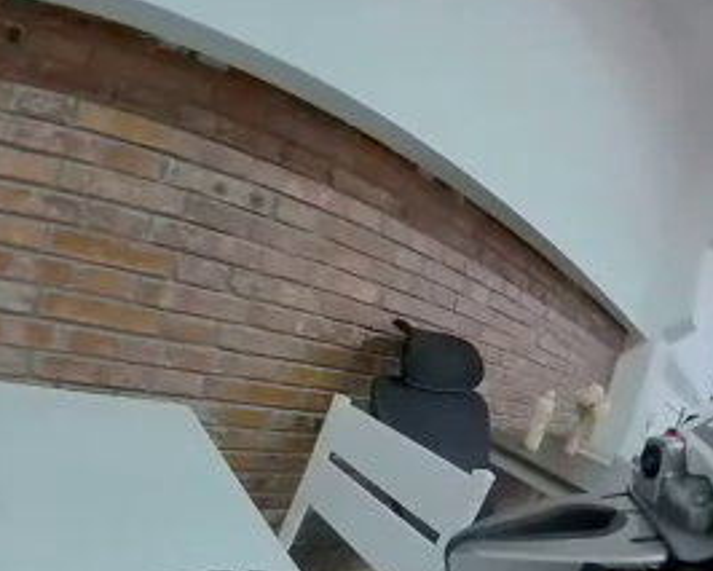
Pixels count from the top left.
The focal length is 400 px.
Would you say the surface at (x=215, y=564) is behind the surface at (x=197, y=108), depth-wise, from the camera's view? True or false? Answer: false
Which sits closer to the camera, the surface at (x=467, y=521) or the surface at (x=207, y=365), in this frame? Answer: the surface at (x=467, y=521)
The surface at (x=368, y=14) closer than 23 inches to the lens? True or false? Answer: false
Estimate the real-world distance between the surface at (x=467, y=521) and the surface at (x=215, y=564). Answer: about 15.2 inches
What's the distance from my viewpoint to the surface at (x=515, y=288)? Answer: about 58.5 inches
